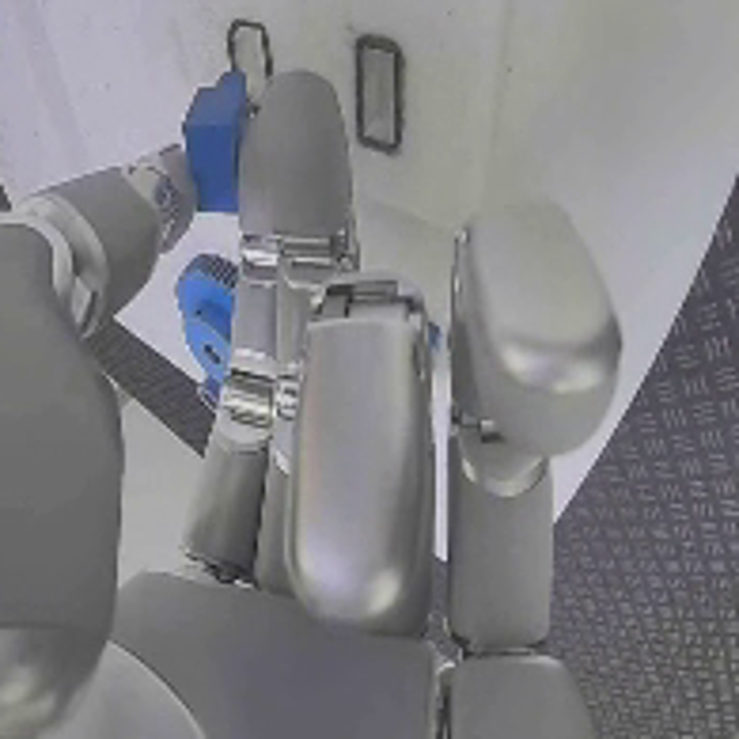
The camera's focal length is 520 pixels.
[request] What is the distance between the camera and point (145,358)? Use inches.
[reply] Approx. 14.2 inches
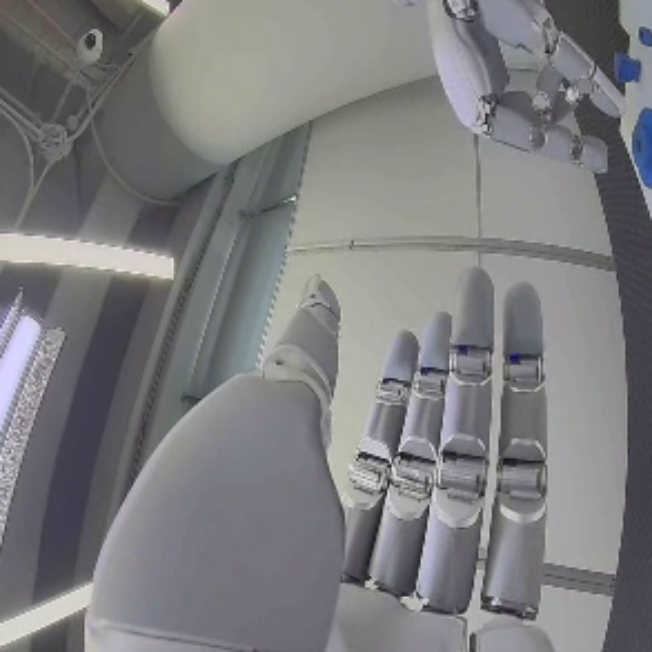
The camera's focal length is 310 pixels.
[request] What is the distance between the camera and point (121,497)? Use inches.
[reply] Approx. 57.0 inches
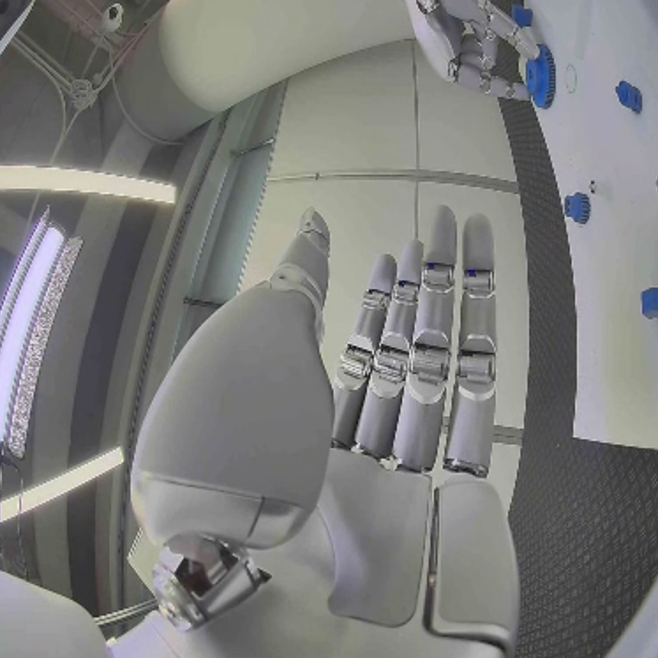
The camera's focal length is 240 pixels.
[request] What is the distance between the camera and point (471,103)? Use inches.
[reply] Approx. 38.2 inches
